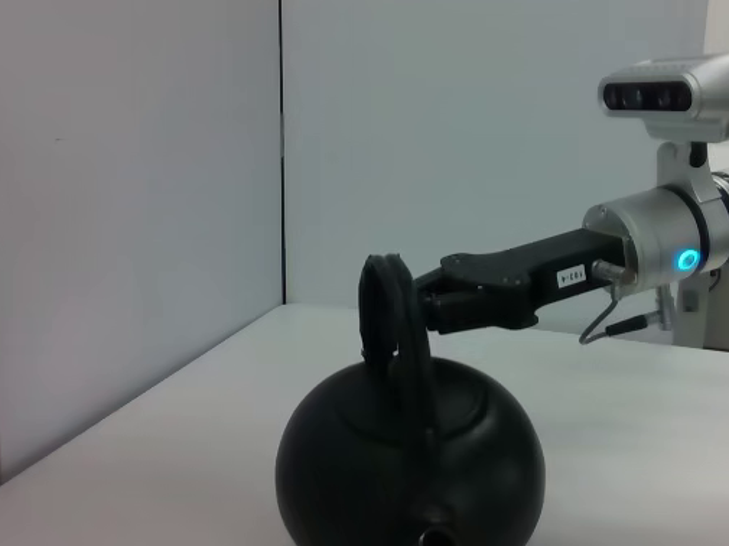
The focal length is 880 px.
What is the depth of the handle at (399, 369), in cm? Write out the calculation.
Physical span ≈ 8.9 cm
Edge pixels: (378, 256), (412, 439)
Span in pixels = √((412 − 378)² + (439 − 256)²) = 186 px
Depth = focal length × physical span ÷ span in pixels = 880 × 8.9 ÷ 186 = 42.1 cm
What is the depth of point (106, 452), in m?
0.608
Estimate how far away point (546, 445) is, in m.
0.623
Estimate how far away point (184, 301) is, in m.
0.759
